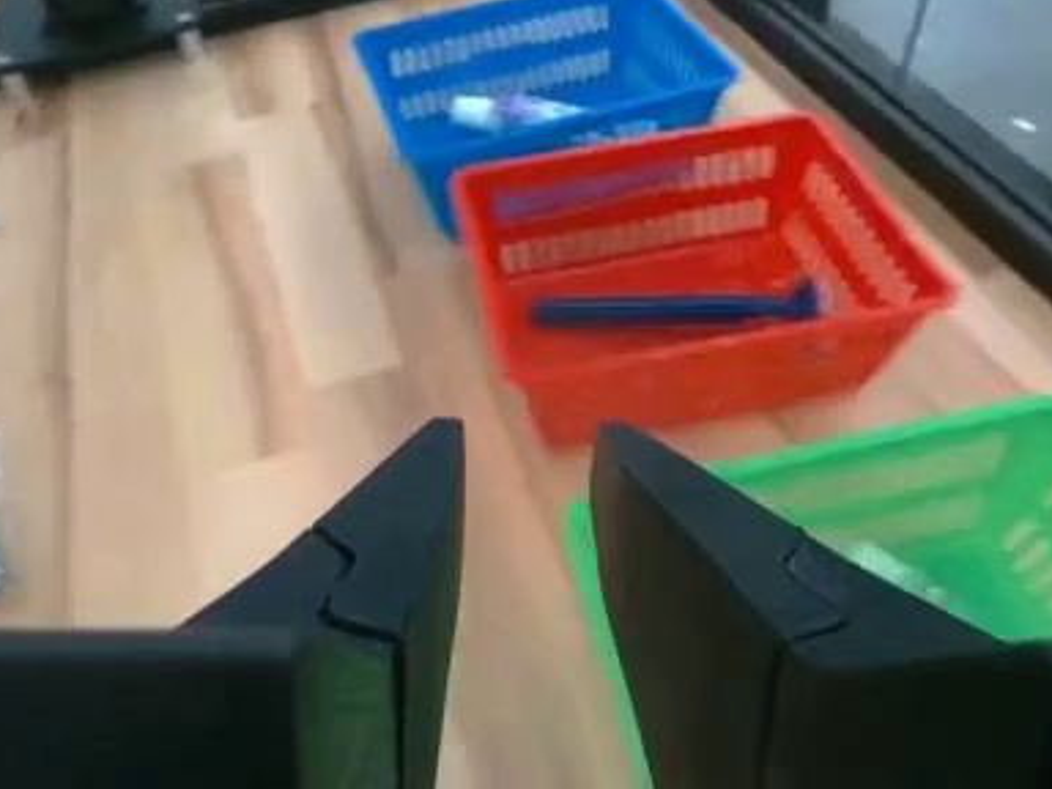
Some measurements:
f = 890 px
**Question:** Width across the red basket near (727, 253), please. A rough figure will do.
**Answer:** About 15 cm

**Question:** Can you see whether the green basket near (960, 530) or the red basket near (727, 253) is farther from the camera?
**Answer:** The red basket

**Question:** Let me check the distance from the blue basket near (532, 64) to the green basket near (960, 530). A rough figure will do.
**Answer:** About 30 cm

